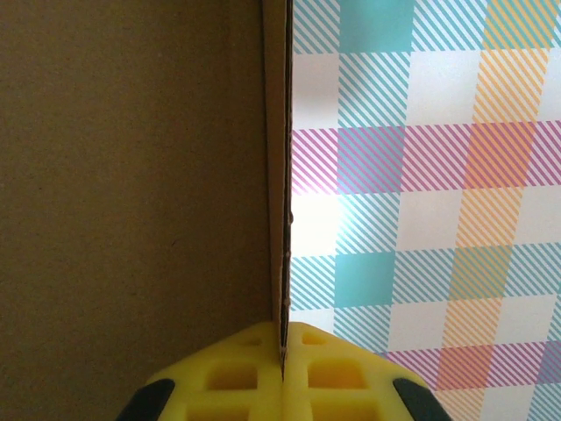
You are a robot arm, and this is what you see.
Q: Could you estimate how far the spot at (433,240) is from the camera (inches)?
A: 19.4 in.
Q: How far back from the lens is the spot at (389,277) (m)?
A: 0.506 m.
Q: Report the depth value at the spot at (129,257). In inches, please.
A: 4.7 in.
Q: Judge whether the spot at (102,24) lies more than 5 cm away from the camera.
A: Yes.
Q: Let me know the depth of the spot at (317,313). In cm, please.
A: 51.7 cm.
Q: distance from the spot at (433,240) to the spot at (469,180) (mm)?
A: 96 mm.
